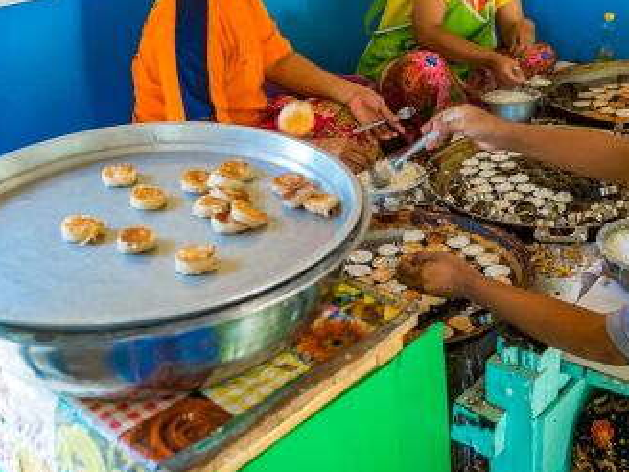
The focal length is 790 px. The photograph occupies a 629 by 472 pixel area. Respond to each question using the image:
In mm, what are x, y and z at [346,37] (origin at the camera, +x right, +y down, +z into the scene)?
(168, -1058, 4152)

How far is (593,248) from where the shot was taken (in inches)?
86.3

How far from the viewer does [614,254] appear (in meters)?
1.89

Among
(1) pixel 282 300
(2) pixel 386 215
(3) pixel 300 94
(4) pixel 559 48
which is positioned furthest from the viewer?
(4) pixel 559 48

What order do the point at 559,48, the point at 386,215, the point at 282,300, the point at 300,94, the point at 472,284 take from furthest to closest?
the point at 559,48, the point at 300,94, the point at 386,215, the point at 472,284, the point at 282,300

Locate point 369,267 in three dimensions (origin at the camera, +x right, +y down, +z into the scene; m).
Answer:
(0.16, 0.09, 2.25)

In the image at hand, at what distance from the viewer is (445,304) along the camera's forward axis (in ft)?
6.62

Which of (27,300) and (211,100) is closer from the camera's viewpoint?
(27,300)

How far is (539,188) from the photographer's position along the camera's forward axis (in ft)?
8.57

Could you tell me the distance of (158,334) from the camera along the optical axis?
109cm

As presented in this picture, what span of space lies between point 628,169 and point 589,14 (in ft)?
8.56

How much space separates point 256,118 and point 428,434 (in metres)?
1.72

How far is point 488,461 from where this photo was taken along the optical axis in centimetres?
208

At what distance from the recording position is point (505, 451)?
1.75 m

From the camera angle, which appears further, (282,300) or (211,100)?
(211,100)

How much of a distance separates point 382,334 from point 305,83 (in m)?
1.89

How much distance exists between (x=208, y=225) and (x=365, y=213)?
32cm

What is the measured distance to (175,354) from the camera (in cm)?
113

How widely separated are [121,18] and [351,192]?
78.2 inches

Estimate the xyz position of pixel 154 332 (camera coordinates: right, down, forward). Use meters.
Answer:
(-0.21, 0.13, 1.09)

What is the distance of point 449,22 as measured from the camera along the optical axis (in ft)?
11.8

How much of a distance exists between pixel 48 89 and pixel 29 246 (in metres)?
1.66

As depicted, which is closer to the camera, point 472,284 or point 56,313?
point 56,313
